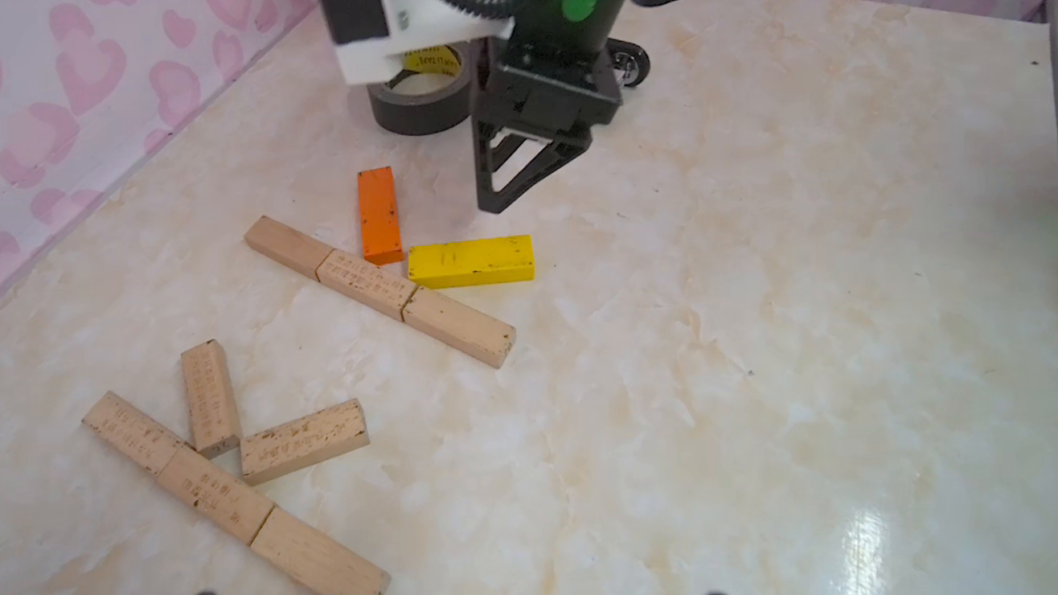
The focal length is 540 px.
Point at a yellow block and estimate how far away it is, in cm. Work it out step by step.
Location: (477, 261)
Endpoints: (408, 269), (533, 257)
Size in pixels = sqrt((533 - 408)^2 + (269 - 257)^2) = 126 px
Physical size: about 9.0 cm
Distance = focal length * physical size / size in pixels = 540 * 9.0 / 126 = 38.6 cm
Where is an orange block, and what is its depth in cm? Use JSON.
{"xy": [375, 181], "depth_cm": 44.1}
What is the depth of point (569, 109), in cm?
25.2
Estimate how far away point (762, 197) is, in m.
0.405
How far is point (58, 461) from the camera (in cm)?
35.1
